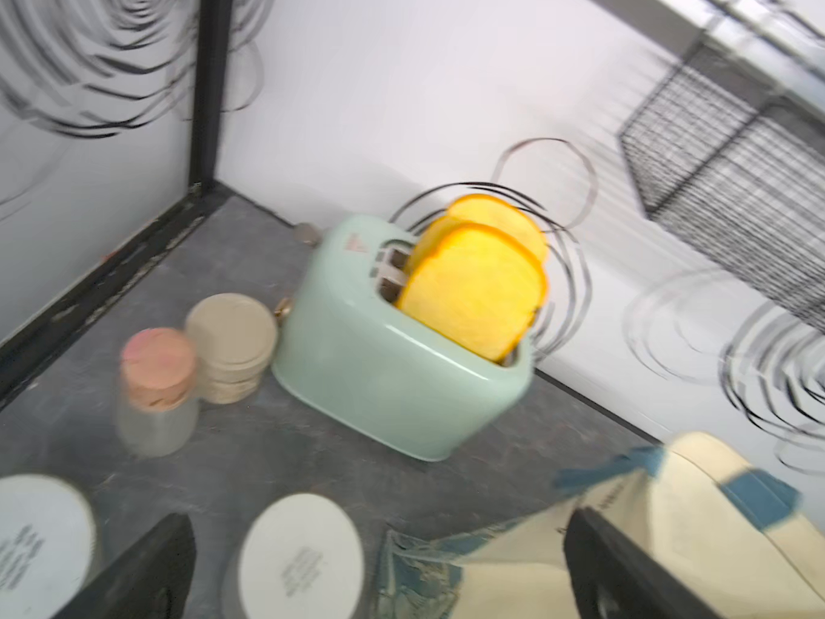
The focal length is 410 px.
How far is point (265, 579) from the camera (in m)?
0.252
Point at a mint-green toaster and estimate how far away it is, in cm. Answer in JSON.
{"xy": [363, 360], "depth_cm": 35.4}
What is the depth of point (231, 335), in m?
0.367
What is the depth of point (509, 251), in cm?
31.5
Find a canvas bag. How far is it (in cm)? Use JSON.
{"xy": [795, 575], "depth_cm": 31.0}
